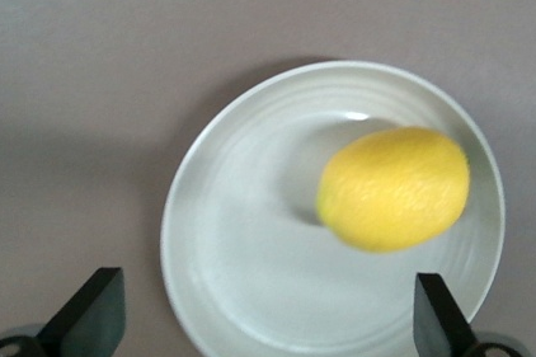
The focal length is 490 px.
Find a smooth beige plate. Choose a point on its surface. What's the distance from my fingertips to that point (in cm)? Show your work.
Where the fingertips would meet: at (270, 295), depth: about 16.4 cm
Smooth beige plate: at (234, 271), depth: about 28.2 cm
Ahead = object depth - fingertip depth = 28.2 - 16.4 = 11.8 cm
Right of the fingertips: about -2.8 cm
Down from the fingertips: about 3.0 cm
Distance = sqrt(ahead^2 + right^2 + down^2) = sqrt(11.8^2 + (-2.8)^2 + 3.0^2) = 12.5 cm
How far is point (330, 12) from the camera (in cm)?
28.4
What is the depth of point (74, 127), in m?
0.267
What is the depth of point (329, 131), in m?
0.284
